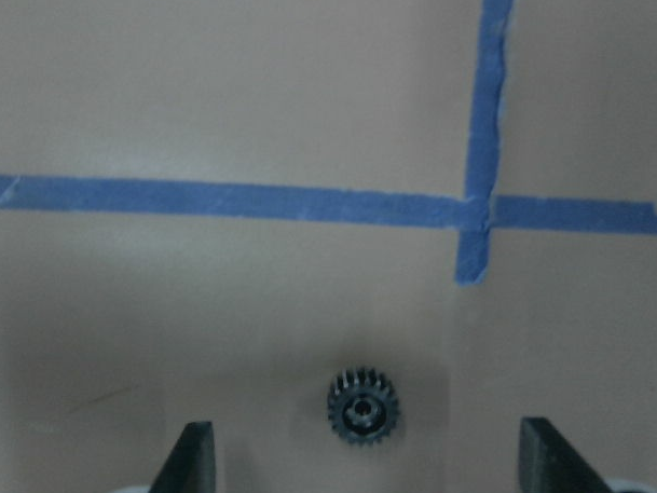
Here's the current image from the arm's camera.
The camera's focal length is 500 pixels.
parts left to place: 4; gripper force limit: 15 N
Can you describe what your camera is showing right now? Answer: A small dark toothed part sits on a plain, light brownish surface marked with crossing strips of blue tape, with dark gripper tips at the bottom edge.
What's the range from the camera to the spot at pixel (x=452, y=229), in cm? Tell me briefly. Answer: Looks like 15.3 cm.
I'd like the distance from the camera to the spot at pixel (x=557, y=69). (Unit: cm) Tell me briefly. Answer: I'd estimate 14.8 cm.
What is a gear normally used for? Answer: Transmitting rotation between machine parts
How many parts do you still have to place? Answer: 4 parts
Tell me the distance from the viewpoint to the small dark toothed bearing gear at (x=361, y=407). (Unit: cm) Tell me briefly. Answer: Estimated at 15.5 cm.
